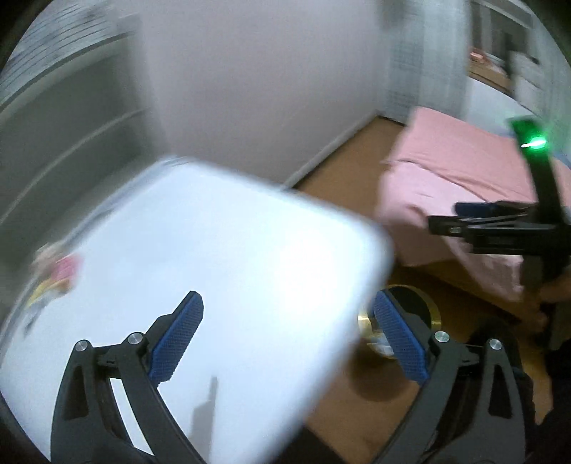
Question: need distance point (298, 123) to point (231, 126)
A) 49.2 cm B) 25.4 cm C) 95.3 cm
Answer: A)

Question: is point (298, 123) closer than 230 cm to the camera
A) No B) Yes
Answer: B)

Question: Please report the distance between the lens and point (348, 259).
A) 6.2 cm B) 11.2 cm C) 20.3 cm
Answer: C)

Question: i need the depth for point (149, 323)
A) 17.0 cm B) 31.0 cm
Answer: A)

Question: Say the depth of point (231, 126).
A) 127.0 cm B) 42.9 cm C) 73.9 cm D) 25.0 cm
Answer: C)

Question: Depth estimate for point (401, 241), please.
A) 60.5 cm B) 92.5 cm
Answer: A)

